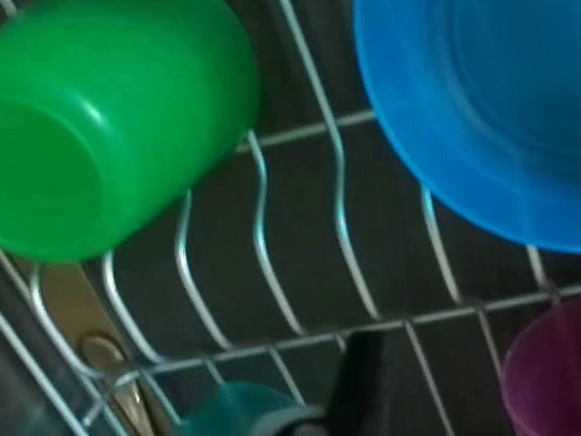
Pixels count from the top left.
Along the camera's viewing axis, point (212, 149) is 0.264 m out.
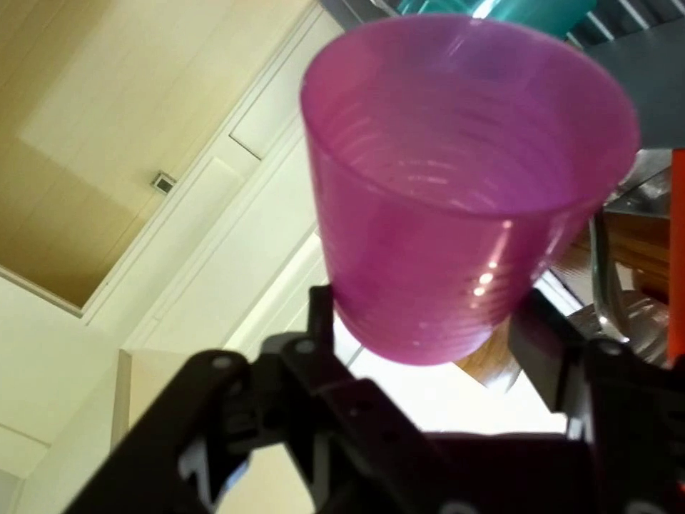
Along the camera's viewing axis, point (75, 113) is 2.508 m out.
